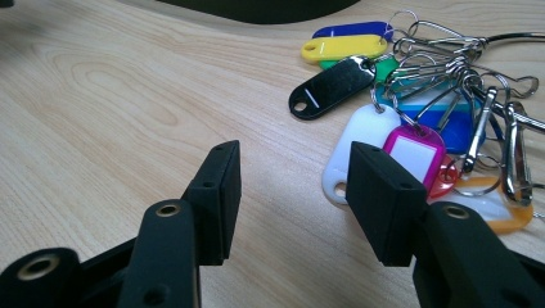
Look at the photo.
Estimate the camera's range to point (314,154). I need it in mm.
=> 131 millimetres
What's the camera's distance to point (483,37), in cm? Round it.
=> 14 centimetres
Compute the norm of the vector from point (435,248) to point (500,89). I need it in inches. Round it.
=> 5 inches
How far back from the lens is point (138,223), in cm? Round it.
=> 13 centimetres
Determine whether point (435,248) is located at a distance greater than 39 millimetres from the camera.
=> yes
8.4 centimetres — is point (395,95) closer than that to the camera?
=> no
